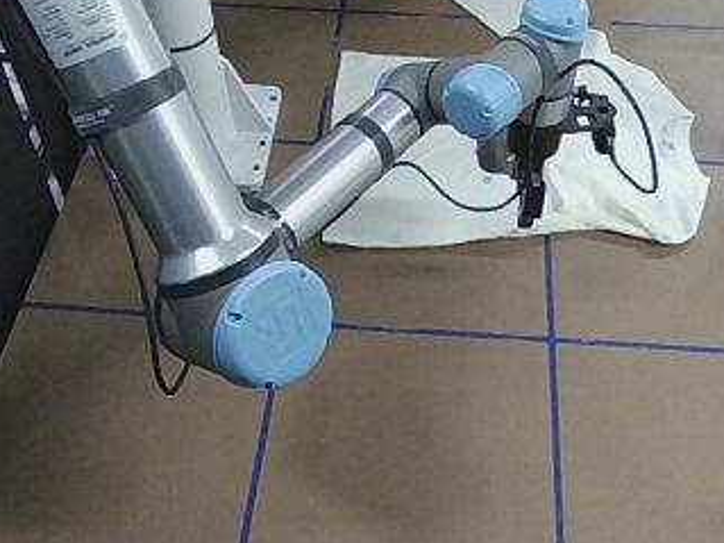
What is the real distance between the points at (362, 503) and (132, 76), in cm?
62.3
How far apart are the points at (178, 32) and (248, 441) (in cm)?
62.4
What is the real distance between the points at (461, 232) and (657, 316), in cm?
33.2
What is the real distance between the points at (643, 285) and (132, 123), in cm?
88.3
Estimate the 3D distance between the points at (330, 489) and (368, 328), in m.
0.268
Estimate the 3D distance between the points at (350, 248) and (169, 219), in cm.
66.7
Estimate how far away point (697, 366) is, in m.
1.214
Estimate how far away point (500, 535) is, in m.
1.060
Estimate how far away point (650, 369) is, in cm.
120.9
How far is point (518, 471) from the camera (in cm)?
111.5
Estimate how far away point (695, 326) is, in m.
1.252
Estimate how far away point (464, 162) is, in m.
1.446
